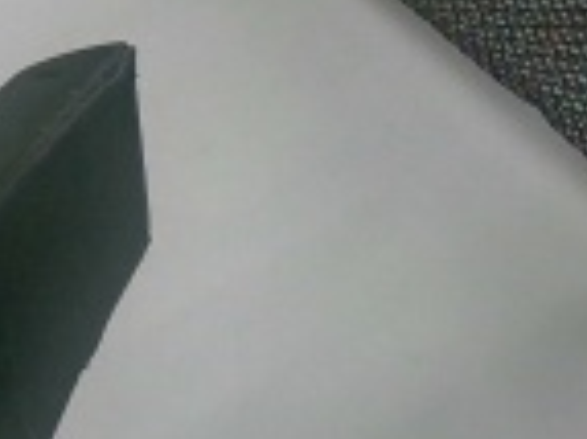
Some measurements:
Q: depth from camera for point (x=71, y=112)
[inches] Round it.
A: 4 inches
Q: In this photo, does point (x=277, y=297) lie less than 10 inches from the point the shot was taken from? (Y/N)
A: Y
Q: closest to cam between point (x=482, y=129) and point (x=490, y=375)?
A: Point (x=490, y=375)
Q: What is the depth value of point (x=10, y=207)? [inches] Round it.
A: 3 inches
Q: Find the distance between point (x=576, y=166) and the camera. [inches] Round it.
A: 8 inches
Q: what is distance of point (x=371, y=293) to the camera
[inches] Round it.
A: 8 inches
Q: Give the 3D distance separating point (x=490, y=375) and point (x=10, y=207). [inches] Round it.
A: 5 inches
